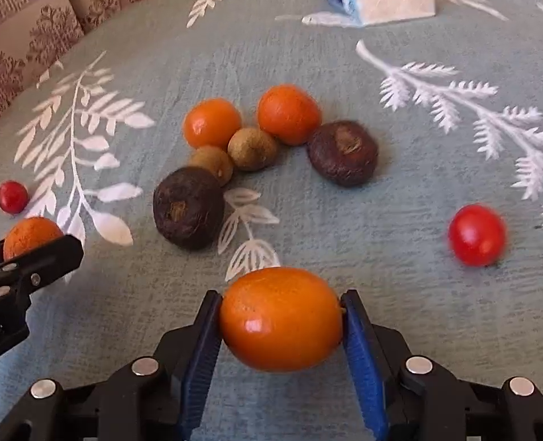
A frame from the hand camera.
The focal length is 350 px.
Tell me if pixel column 377, row 421 is farther away than pixel column 57, row 159.
Answer:
no
How far is the orange near column 281, row 319 from me, looking through this camera?
Answer:
0.101m
How far back from the lens is pixel column 353, row 212?
Answer:
0.174m
Quick one: depth of pixel column 27, row 343?
Answer:
0.159m
